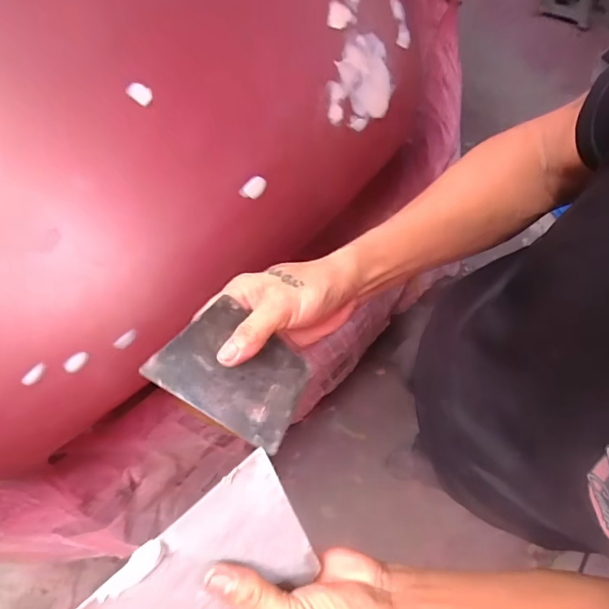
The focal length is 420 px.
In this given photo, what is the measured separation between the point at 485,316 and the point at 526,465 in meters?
0.127

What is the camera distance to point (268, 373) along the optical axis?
1.181ft

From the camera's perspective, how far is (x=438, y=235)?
1.232ft

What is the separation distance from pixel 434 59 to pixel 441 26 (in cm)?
9.7

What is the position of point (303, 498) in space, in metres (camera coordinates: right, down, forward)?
(0.002, 0.612, 1.239)

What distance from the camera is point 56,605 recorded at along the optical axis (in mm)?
1214

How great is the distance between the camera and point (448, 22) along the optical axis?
95.4cm

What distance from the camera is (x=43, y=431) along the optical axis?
554mm

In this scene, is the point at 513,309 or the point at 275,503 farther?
the point at 513,309

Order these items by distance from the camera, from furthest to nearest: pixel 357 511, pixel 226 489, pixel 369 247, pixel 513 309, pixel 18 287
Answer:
pixel 357 511
pixel 18 287
pixel 369 247
pixel 513 309
pixel 226 489

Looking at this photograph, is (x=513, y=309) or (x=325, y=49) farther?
(x=325, y=49)

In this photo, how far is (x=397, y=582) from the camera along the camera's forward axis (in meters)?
0.269

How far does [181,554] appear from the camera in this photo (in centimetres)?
25.6

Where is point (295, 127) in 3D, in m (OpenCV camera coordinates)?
(-0.003, -0.240, 0.645)

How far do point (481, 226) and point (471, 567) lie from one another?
1108 millimetres

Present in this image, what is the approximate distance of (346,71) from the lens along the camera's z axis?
63.6 centimetres

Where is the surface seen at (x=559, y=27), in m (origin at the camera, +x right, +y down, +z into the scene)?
(1.106, -1.164, 1.835)

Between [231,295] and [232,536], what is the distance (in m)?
0.181

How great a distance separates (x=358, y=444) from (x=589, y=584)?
3.565ft

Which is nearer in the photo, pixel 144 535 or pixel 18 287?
pixel 18 287

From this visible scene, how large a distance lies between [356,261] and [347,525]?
1103mm

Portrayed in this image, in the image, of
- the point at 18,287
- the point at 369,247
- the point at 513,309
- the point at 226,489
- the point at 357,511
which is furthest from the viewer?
the point at 357,511

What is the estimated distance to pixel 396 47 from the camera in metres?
0.668
